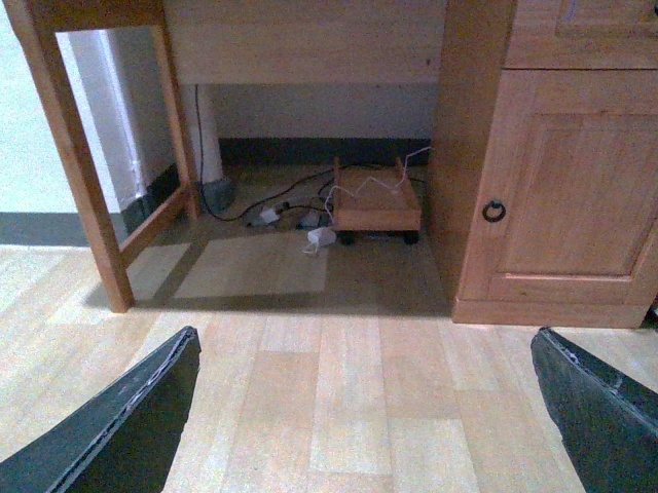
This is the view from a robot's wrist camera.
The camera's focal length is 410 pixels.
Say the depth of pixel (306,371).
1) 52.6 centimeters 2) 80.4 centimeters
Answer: 2)
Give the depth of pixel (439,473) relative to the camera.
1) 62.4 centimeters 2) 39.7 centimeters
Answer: 1)
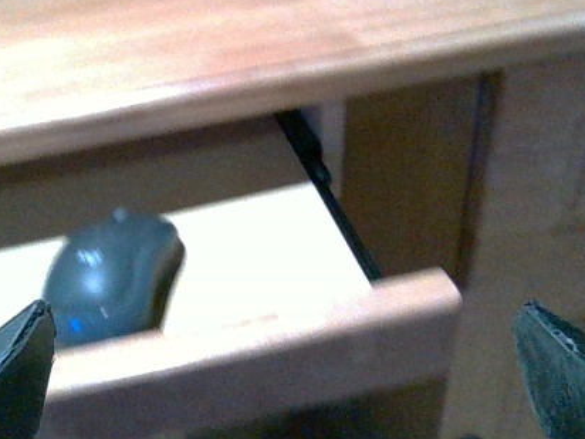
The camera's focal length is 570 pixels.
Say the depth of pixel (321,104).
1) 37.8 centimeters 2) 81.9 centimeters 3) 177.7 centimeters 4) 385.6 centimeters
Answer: 1)
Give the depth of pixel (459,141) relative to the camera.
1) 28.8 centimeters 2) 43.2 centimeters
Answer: 2)
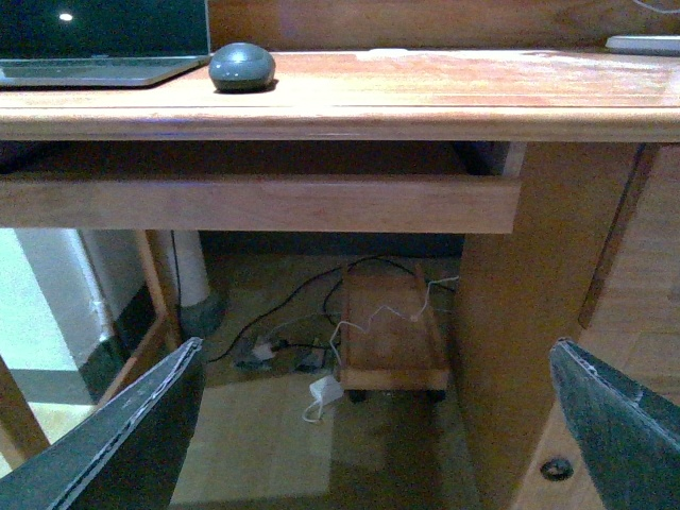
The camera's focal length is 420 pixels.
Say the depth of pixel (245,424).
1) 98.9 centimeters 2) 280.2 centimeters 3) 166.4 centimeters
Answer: 1)
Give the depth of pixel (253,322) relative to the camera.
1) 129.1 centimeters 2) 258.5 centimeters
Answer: 1)
